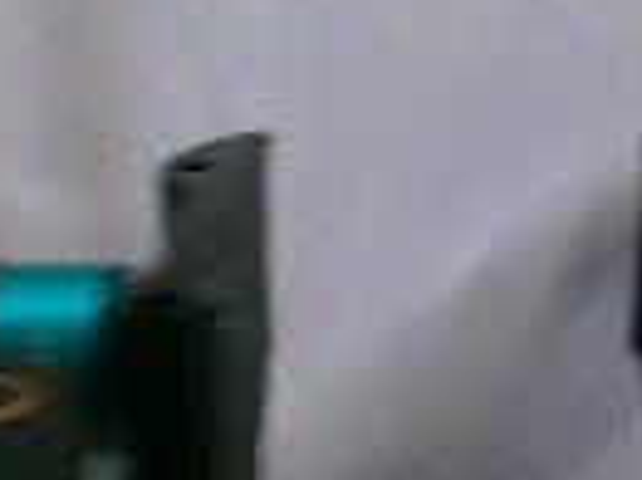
how about the surface at (526, 90), is it farther than 40cm from the camera
(A) No
(B) Yes
=> A
depth from camera for the surface at (252, 154)
(A) 20.6cm
(B) 9.7cm
=> B
What's the range from the camera to the surface at (517, 173)?
(A) 4.7cm
(B) 18.5cm
(C) 36.9cm
(D) 9.3cm
=> B
Depth of the surface at (517, 340) from the viewer?
(A) 72.9cm
(B) 26.4cm
(C) 15.9cm
(D) 43.9cm
=> C
please estimate depth for the surface at (438, 315)
(A) 9.1cm
(B) 15.8cm
(C) 5.2cm
(D) 27.6cm
=> B
Need depth of the surface at (222, 257) from the camera.
(A) 13.9cm
(B) 8.1cm
=> B
Depth to the surface at (477, 134), please.
(A) 19.0cm
(B) 27.4cm
=> A
How much distance lies between the surface at (438, 315) and the surface at (222, 257), point to point?
(A) 5.1cm
(B) 8.2cm
=> B
